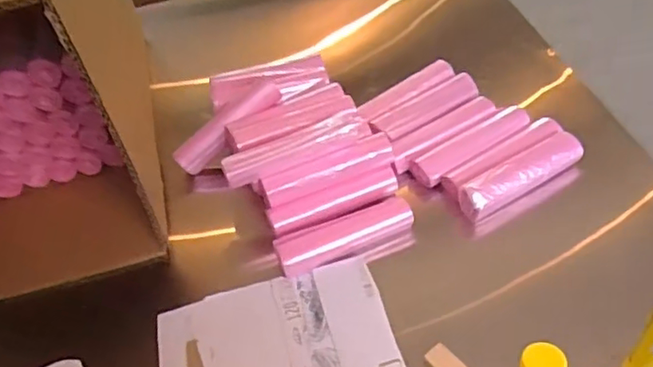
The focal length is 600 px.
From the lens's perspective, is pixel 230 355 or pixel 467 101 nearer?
pixel 230 355

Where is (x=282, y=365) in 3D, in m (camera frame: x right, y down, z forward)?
(-0.034, 0.140, 0.453)

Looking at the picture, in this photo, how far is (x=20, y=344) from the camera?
541 mm

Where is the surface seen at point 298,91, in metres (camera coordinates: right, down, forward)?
(-0.029, -0.093, 0.614)

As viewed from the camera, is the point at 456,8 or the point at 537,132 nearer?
the point at 537,132

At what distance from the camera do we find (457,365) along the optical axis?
16.86 inches

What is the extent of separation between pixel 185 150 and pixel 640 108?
1.408 metres

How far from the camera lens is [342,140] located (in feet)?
1.782

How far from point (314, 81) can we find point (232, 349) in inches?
11.40

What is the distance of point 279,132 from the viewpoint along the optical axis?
567 millimetres

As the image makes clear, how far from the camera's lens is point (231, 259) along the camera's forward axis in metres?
0.572

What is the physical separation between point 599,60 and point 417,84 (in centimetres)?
123.2

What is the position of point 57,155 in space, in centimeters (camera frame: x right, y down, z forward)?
(-27.8, -2.8, 61.7)

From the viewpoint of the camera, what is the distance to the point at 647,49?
1.608 meters

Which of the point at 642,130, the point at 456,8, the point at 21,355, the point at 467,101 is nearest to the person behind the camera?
the point at 21,355

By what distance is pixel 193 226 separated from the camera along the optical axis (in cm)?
58.3

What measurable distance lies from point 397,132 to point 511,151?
110 mm

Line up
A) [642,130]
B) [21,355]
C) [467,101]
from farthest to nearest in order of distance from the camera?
[642,130] → [467,101] → [21,355]

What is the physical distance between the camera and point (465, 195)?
1.724 feet

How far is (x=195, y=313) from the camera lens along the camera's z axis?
492mm

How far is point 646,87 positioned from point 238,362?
1507 millimetres

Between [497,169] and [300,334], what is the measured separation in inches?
9.00

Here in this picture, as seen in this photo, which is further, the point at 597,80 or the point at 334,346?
the point at 597,80
